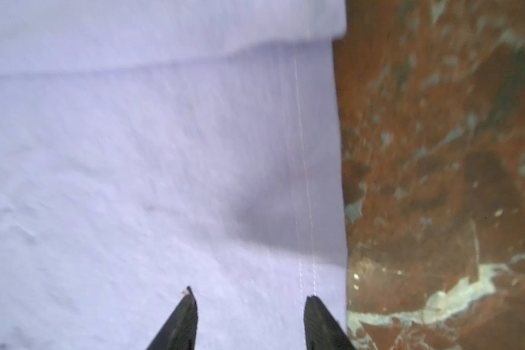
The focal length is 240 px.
gripper translation to the cloth located at (127, 164) (m): left: 0.06, up: 0.03, forward: 0.05
